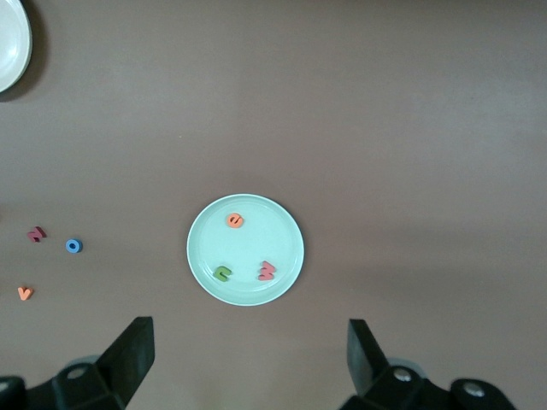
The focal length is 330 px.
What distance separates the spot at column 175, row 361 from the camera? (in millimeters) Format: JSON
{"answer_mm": 631}

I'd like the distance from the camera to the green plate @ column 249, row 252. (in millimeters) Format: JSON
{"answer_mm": 581}

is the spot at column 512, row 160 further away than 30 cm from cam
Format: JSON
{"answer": true}

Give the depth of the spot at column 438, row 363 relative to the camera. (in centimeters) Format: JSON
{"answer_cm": 60.8}

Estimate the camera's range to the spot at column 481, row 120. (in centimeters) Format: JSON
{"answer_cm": 53.0}

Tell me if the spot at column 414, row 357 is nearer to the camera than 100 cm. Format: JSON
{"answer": true}

